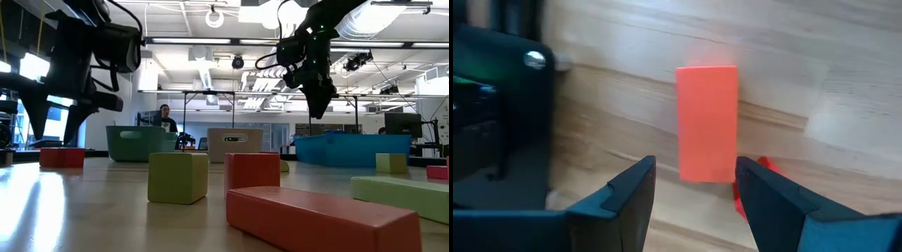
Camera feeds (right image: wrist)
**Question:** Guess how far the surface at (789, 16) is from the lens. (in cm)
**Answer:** The depth is 11.5 cm.

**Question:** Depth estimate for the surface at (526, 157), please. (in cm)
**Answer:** Approximately 14.2 cm.

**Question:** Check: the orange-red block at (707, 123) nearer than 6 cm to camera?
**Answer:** no

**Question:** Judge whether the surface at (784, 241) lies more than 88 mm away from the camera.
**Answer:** no

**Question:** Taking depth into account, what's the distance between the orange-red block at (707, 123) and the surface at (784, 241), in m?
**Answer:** Approximately 0.058 m.

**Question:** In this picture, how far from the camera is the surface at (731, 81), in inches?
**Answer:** It's roughly 4.1 in from the lens.

